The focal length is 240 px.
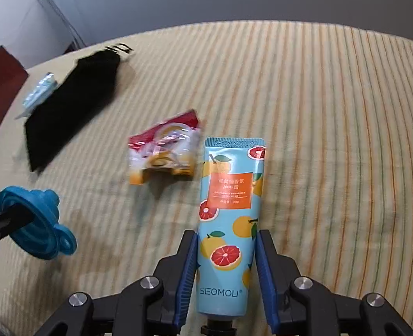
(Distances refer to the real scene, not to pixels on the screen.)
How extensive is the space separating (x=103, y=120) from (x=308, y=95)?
20.0cm

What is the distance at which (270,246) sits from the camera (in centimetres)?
10.9

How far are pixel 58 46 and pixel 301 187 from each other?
0.856 metres

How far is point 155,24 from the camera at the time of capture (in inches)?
24.25

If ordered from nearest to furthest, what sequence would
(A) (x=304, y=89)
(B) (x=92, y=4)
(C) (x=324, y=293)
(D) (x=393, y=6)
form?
(C) (x=324, y=293)
(A) (x=304, y=89)
(D) (x=393, y=6)
(B) (x=92, y=4)

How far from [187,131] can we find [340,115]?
12.5 cm

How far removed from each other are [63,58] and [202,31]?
0.268 meters

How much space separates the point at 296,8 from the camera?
47.6 centimetres

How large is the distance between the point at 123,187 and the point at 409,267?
22.8 cm

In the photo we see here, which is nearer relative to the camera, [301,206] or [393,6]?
[301,206]

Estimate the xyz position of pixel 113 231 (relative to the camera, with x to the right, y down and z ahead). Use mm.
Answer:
(-75, 49, 178)

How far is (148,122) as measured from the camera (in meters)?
0.215

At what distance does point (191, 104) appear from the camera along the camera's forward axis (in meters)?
0.212

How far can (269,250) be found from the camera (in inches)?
4.16

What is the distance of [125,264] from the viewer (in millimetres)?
165

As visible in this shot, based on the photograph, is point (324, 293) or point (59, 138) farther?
point (59, 138)

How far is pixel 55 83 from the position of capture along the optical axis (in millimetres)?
268

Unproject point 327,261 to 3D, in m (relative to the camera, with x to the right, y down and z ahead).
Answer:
(0.076, 0.059, 0.131)

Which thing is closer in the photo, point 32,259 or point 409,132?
point 409,132

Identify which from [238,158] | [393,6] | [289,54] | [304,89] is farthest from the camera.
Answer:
[393,6]

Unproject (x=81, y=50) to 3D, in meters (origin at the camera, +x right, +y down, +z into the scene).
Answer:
(-0.212, -0.196, 0.331)

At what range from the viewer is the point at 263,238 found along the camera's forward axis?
0.116 meters

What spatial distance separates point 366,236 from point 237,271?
0.092 m
